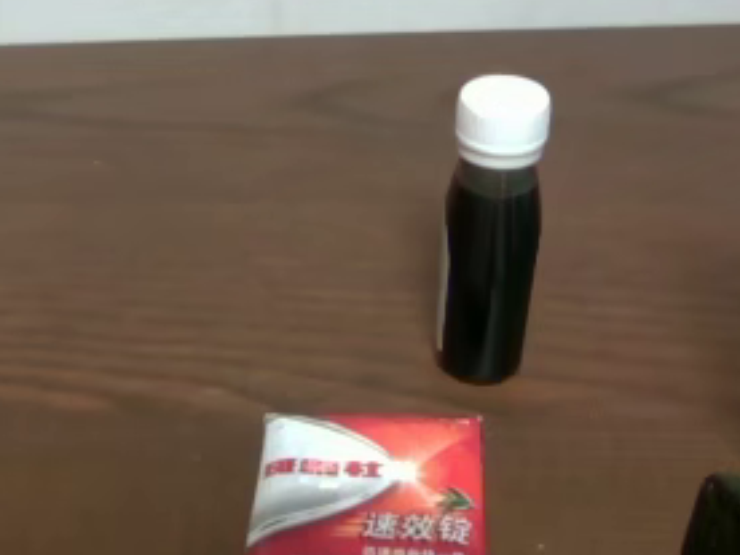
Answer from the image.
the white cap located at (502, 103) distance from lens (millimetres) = 280
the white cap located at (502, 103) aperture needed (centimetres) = 3
